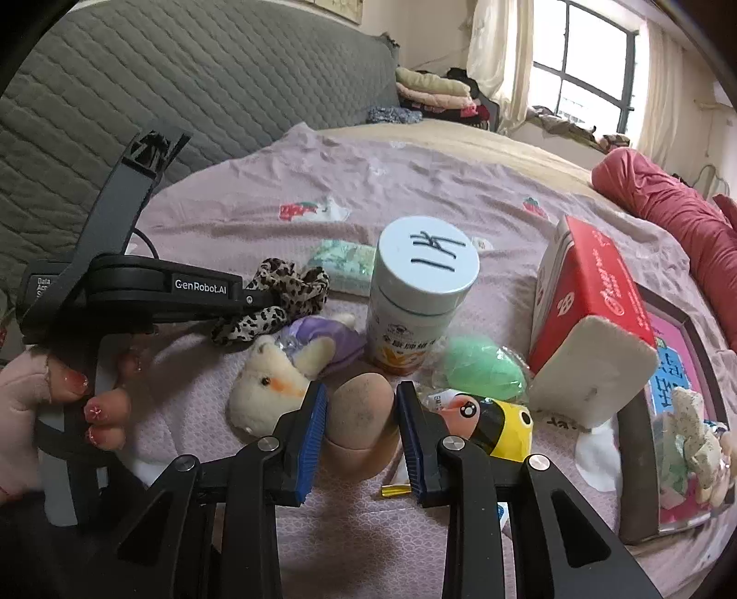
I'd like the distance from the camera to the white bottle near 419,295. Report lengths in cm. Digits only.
11.5

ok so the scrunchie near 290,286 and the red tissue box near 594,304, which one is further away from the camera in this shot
scrunchie

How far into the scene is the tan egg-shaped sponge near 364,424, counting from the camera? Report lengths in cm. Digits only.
10.4

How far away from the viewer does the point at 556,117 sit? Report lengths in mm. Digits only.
1763

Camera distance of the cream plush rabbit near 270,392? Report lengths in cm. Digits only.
13.5

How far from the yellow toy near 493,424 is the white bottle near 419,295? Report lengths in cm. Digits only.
7.8

